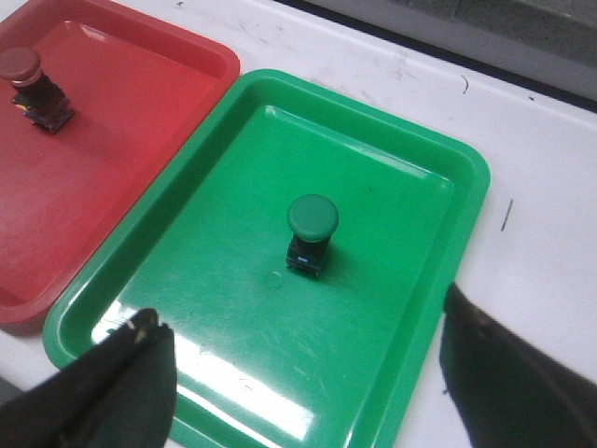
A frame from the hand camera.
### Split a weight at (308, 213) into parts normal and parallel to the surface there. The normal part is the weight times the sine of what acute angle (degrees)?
88

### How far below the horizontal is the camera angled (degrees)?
61

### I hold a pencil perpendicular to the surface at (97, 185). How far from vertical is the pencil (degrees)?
1

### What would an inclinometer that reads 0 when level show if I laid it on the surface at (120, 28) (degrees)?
71

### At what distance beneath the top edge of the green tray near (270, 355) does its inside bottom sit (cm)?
2.9

